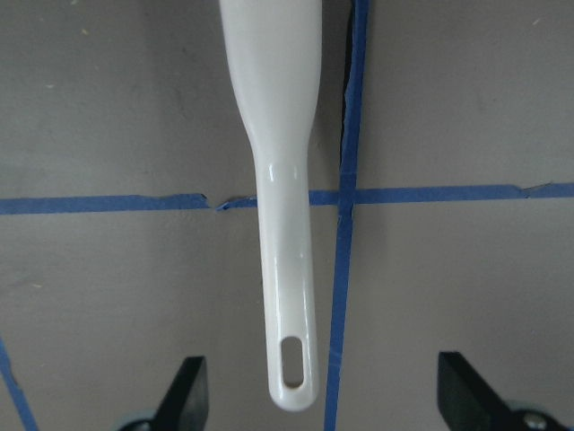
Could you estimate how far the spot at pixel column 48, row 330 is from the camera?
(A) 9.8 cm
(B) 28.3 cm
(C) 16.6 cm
(B)
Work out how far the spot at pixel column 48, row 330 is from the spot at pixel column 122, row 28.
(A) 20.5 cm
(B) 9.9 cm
(A)
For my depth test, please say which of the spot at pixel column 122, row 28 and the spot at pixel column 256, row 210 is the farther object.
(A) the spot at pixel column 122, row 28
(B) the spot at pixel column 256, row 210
(B)
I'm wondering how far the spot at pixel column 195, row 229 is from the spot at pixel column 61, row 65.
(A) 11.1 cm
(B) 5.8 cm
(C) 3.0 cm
(A)
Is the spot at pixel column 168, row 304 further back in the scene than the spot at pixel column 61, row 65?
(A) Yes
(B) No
(A)
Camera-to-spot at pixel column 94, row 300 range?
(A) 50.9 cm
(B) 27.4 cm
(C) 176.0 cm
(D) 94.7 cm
(B)
